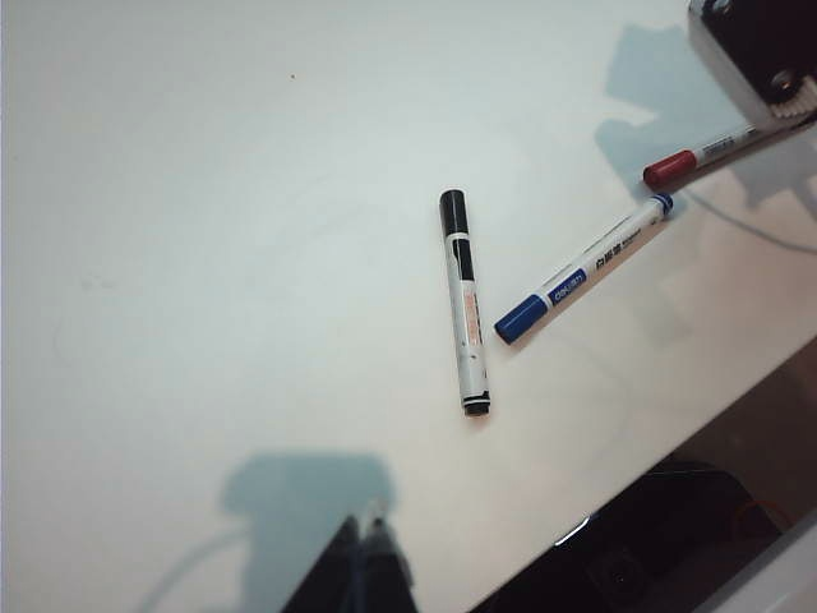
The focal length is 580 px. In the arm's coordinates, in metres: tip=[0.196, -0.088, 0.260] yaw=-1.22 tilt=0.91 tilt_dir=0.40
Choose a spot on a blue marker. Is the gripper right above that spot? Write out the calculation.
Blue marker: at (605, 249)
Where the gripper would land: (421, 550)
Offset right in the picture ≈ 0.111 m
Offset up in the picture ≈ 0.176 m
Picture right, in the arm's axes = (cos(yaw), sin(yaw)) = (cos(-1.22), sin(-1.22)) = (0.344, -0.939)
Picture up, in the arm's axes = (-sin(yaw), cos(yaw)) = (0.939, 0.344)
Move = offset right × picture right + offset up × picture up = 0.111 × (0.344, -0.939) + 0.176 × (0.939, 0.344) = (0.203, -0.044) m
Target = tip + move = (0.196, -0.088) + (0.203, -0.044) = (0.399, -0.132) m
Distance to move = √(0.203² + (-0.044)²) = 0.208 m
Lined up (within 0.02 m)? 0.208 ≥ 0.02, so no
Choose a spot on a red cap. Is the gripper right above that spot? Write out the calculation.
Red cap: at (679, 165)
Where the gripper would land: (421, 550)
Offset right in the picture ≈ 0.164 m
Offset up in the picture ≈ 0.239 m
Picture right, in the arm's axes = (cos(yaw), sin(yaw)) = (cos(-1.22), sin(-1.22)) = (0.344, -0.939)
Picture up, in the arm's axes = (-sin(yaw), cos(yaw)) = (0.939, 0.344)
Move = offset right × picture right + offset up × picture up = 0.164 × (0.344, -0.939) + 0.239 × (0.939, 0.344) = (0.281, -0.072) m
Target = tip + move = (0.196, -0.088) + (0.281, -0.072) = (0.477, -0.160) m
Distance to move = √(0.281² + (-0.072)²) = 0.290 m
Lined up (within 0.02 m)? 0.290 ≥ 0.02, so no
